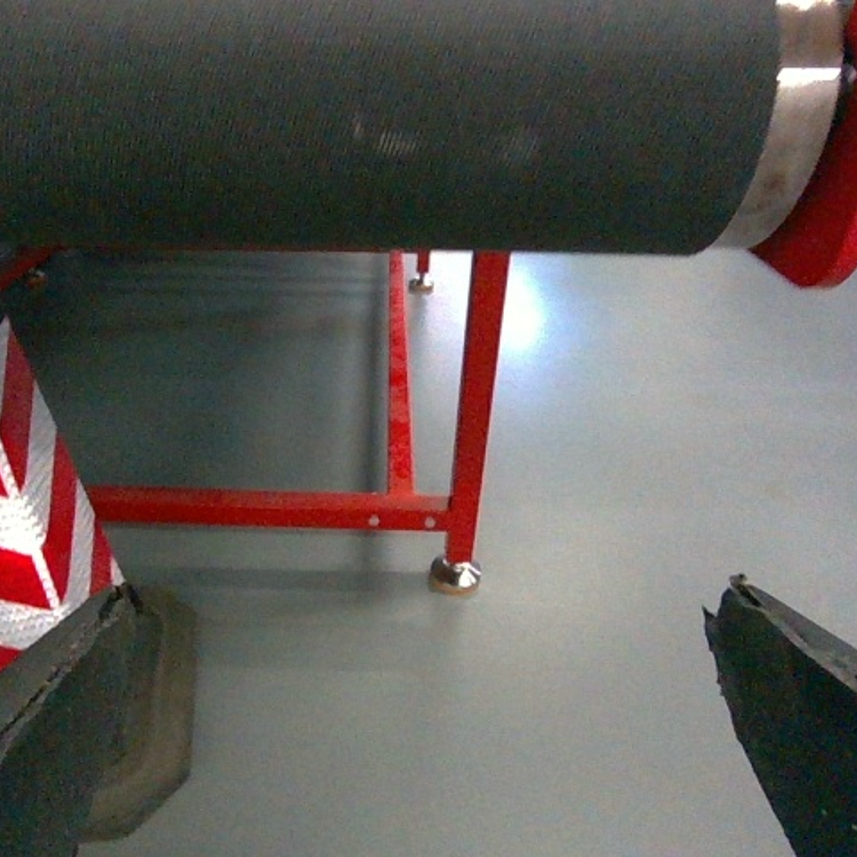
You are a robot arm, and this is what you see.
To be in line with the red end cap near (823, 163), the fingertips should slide 14 cm to the right.
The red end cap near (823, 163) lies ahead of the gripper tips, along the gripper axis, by 17 cm.
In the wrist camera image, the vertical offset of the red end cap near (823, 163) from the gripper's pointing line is 3 cm up.
